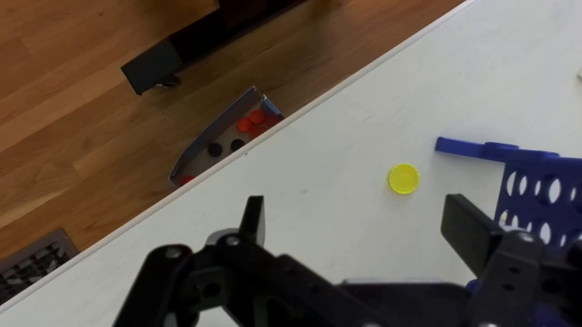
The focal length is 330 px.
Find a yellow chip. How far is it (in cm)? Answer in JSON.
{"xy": [403, 175], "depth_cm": 34.0}
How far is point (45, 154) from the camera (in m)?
0.956
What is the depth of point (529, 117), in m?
0.346
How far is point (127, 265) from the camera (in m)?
0.332
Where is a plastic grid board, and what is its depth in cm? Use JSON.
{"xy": [27, 266], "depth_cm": 97.2}
